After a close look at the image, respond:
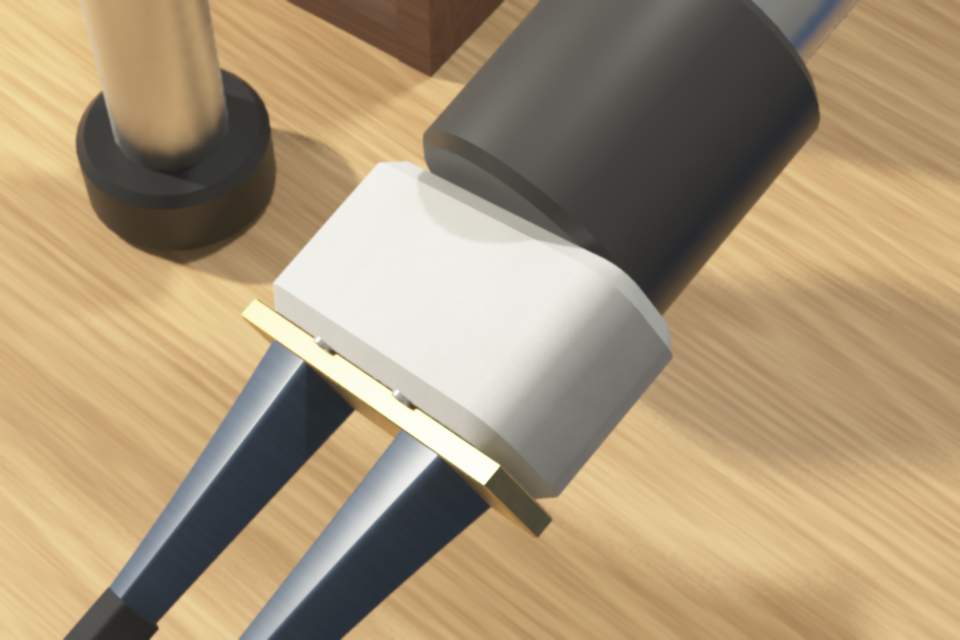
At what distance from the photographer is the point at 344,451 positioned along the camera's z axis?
0.688m

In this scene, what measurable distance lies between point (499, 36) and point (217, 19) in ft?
0.420

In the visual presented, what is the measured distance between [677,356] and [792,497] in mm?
75

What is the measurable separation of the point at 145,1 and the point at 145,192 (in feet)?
0.313

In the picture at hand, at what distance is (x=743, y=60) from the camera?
1.317 ft

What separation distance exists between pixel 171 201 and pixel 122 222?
0.093ft

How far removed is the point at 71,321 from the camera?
0.722 m

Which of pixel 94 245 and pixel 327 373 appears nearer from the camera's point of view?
pixel 327 373

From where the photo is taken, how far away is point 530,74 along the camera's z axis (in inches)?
15.90

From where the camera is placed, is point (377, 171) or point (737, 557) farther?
point (737, 557)

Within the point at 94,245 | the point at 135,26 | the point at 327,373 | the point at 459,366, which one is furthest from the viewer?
the point at 94,245

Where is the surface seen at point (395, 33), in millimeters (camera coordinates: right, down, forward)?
(-37, -125, 791)

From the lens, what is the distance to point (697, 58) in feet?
1.308

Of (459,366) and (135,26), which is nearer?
(459,366)

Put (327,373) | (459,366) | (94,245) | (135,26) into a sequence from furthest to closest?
(94,245)
(135,26)
(327,373)
(459,366)

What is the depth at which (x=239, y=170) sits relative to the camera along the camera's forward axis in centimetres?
72.3

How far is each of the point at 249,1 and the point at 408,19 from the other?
0.090m

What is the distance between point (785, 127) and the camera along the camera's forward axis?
0.413 metres

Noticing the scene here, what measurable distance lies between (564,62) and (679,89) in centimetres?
2.6

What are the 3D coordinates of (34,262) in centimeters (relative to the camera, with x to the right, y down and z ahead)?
(-18.2, -2.4, 73.9)

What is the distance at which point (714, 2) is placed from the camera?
40.1 centimetres

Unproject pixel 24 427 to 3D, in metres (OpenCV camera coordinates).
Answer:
(-0.175, 0.041, 0.694)

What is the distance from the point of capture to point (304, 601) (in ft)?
1.260
